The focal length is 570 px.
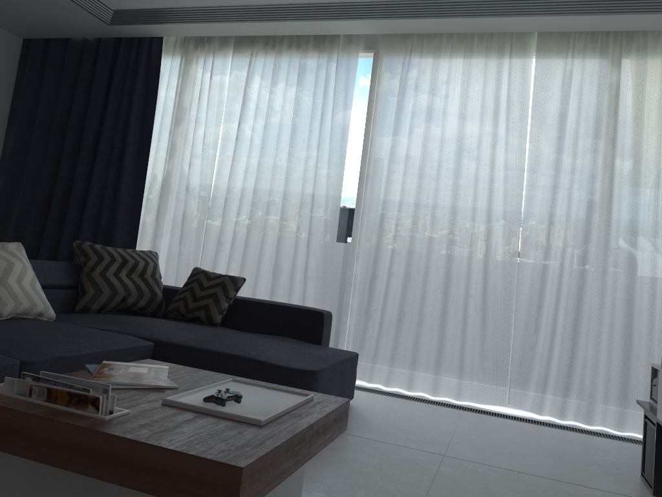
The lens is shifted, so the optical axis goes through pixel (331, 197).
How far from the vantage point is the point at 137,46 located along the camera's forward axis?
503 centimetres

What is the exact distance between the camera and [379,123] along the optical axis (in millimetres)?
4239

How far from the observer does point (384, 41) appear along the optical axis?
14.3 ft

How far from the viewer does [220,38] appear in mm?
4853

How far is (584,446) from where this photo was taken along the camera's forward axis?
3.04 meters

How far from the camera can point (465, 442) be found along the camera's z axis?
283cm

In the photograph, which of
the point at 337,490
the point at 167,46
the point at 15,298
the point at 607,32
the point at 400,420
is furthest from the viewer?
the point at 167,46

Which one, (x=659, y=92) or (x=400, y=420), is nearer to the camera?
(x=400, y=420)

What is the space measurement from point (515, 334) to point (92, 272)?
273 centimetres

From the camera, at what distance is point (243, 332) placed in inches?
134

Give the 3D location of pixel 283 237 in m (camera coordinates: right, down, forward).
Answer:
(-0.36, 0.30, 4.37)

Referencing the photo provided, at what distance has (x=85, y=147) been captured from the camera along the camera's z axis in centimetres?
496

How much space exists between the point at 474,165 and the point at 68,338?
275cm

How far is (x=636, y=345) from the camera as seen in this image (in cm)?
353

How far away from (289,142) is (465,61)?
144 cm

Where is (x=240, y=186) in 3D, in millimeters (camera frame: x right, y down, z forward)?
(-729, -92, 4614)

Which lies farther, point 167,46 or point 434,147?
point 167,46

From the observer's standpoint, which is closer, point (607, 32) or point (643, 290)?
point (643, 290)

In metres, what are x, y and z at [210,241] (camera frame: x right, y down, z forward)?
(-0.97, 0.35, 4.59)

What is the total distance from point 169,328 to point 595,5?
315cm

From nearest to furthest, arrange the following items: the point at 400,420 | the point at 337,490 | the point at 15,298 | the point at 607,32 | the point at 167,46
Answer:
the point at 337,490 → the point at 15,298 → the point at 400,420 → the point at 607,32 → the point at 167,46

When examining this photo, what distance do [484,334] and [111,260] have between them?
2468mm

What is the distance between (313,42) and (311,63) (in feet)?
0.57
